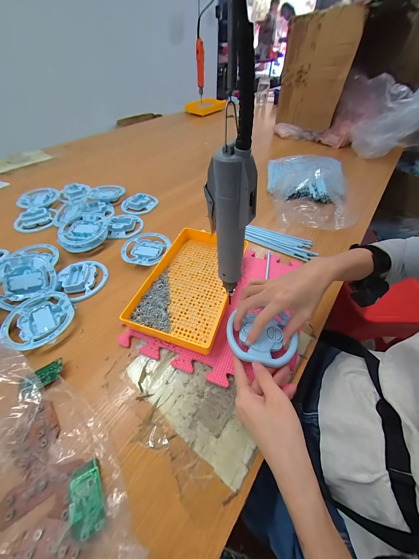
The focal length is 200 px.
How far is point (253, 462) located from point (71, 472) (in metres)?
0.209

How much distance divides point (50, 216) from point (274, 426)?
0.671 meters

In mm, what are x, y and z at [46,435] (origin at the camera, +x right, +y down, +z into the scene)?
(-202, 194, 248)

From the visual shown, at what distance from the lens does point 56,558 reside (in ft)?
0.602

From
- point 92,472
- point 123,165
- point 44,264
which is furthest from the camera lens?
point 123,165

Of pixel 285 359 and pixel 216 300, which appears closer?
pixel 285 359

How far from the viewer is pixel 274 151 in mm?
1004

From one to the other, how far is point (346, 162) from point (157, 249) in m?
0.903

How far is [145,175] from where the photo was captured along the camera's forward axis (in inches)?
33.07

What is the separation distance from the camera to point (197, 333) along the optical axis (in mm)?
314

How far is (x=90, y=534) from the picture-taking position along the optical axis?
193 millimetres

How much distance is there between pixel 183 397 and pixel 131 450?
8.1 centimetres

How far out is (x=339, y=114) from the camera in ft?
2.779

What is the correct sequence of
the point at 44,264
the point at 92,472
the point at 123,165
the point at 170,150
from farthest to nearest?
the point at 170,150
the point at 123,165
the point at 44,264
the point at 92,472

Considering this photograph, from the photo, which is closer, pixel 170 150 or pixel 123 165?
pixel 123 165

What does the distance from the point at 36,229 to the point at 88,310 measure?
31.4cm

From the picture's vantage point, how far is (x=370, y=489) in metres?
0.222

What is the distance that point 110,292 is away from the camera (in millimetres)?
398

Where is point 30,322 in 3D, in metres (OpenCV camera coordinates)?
(-0.298, 0.073, 0.338)

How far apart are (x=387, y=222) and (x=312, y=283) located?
1.553 meters

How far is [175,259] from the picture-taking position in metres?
0.421

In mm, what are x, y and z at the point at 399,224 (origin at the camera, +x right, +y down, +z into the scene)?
(1252, -356, 1286)

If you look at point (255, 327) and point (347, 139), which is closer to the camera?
point (255, 327)
